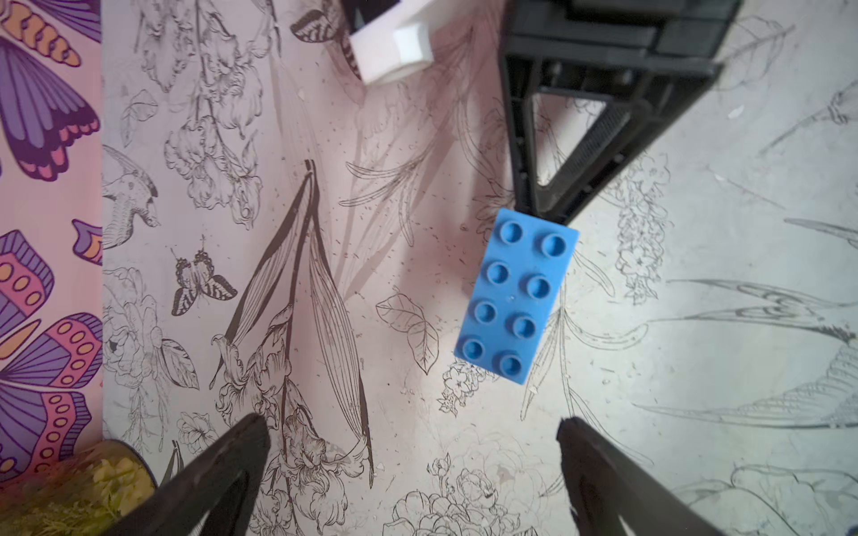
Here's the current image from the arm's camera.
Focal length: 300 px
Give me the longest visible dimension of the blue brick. approx. 2.4 inches
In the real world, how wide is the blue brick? approx. 1.2 inches
